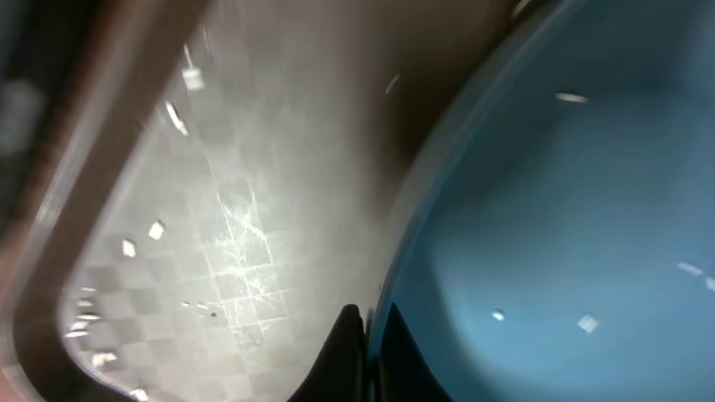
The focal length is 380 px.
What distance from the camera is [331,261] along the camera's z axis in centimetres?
15.9

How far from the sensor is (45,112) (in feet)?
0.459

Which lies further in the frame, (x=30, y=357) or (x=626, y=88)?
(x=30, y=357)

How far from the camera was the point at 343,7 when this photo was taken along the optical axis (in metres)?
0.132

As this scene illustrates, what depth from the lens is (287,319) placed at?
0.166m

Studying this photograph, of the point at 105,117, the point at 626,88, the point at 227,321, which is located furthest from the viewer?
the point at 227,321

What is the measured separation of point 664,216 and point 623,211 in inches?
0.59

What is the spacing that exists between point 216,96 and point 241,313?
9.1 centimetres

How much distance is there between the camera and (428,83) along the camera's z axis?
0.139 metres

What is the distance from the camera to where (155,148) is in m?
0.145

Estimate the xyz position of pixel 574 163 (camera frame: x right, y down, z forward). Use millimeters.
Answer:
(70, -12, 121)

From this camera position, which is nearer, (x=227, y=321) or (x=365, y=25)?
(x=365, y=25)

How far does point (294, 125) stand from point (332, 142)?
15mm

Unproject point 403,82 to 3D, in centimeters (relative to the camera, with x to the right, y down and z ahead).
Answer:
(1.7, -4.3, 13.9)

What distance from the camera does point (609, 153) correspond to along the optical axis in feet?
0.396

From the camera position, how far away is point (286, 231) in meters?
0.155

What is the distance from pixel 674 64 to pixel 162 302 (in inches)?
8.03

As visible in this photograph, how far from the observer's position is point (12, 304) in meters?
0.162

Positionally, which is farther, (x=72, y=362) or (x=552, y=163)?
(x=72, y=362)

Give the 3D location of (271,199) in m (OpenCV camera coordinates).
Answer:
(-0.034, -0.001, 0.151)

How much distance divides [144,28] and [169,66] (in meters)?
0.014

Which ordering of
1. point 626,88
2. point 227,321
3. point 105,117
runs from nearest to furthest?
point 626,88
point 105,117
point 227,321

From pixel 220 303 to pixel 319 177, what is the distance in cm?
7.0
